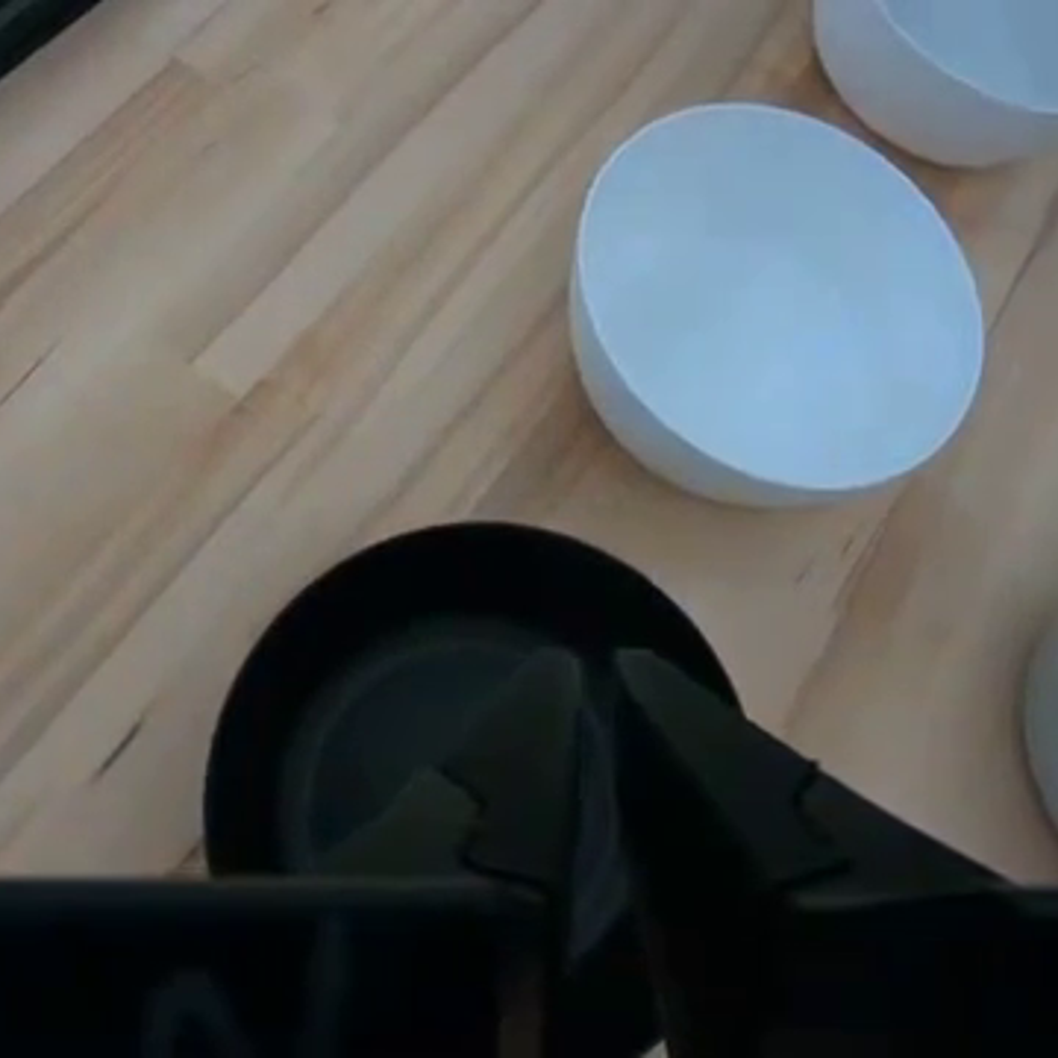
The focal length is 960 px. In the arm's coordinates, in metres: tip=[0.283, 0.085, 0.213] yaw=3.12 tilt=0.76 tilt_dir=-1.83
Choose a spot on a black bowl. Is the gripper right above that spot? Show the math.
Black bowl: pixel (365, 706)
Going straight down, the gripper lands at: (404, 847)
Offset right in the picture ≈ -0.016 m
Offset up in the picture ≈ 0.045 m
Picture right, in the arm's axes = (cos(yaw), sin(yaw)) = (cos(3.12), sin(3.12)) = (-1.000, 0.022)
Picture up, in the arm's axes = (-sin(yaw), cos(yaw)) = (-0.022, -1.000)
Move = offset right × picture right + offset up × picture up = -0.016 × (-1.000, 0.022) + 0.045 × (-0.022, -1.000) = (0.015, -0.045) m
New position = tip + move = (0.283, 0.085) + (0.015, -0.045) = (0.298, 0.040) m
Distance to move = √(0.015² + (-0.045)²) = 0.047 m
Lined up (within 0.02 m)? 0.047 ≥ 0.02, so no
